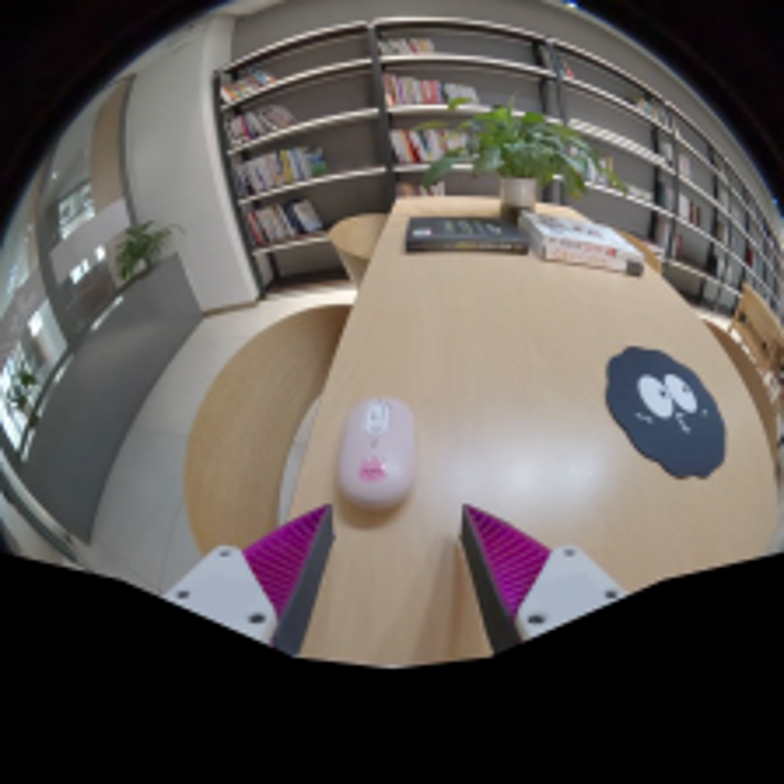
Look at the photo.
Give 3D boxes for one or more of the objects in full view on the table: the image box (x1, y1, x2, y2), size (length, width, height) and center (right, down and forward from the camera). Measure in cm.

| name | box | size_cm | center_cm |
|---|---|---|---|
| pink computer mouse | [340, 399, 413, 508] | [9.5, 5.4, 3.4] | [-1.1, 4.8, 23.7] |

